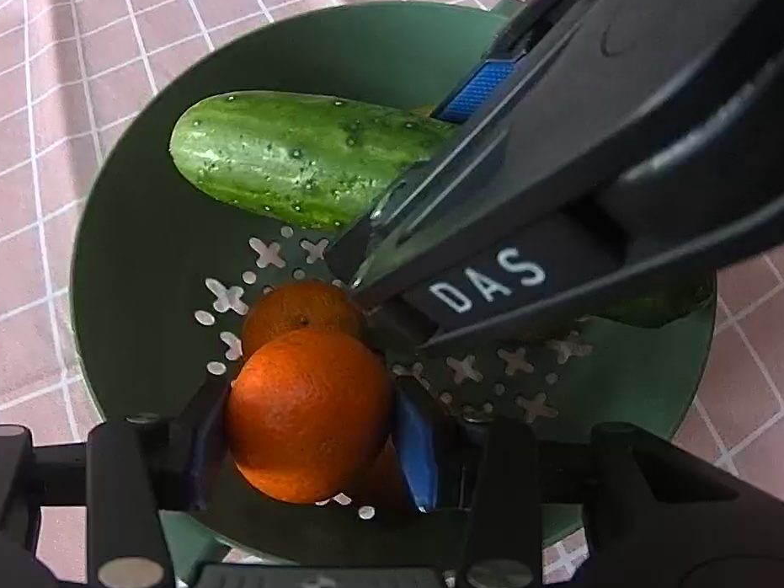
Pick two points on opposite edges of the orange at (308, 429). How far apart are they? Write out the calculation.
Real size ≈ 4.1 cm
Endpoints: (308, 329), (308, 503)
Size in the image = 503 - 329 = 174 px
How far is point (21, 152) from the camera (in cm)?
32.9
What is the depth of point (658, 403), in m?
0.151
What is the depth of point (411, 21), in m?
0.229
